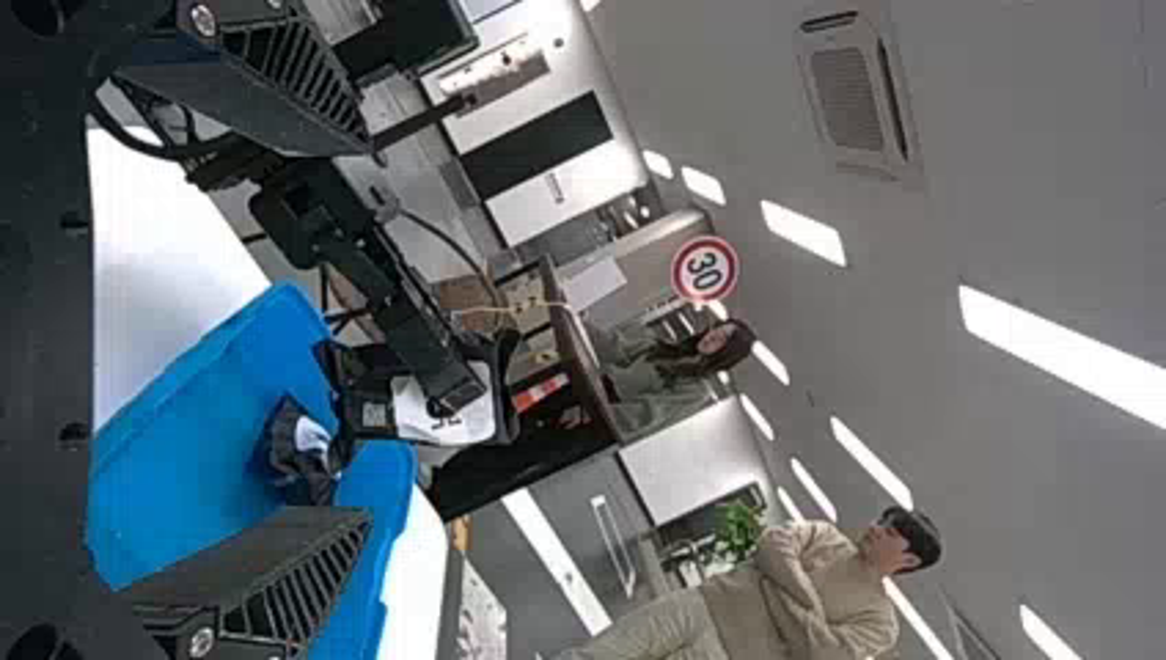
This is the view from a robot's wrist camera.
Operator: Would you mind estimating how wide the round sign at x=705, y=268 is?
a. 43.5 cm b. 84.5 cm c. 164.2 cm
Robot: a.
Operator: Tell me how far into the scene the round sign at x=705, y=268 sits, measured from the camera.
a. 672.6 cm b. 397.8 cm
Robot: b.
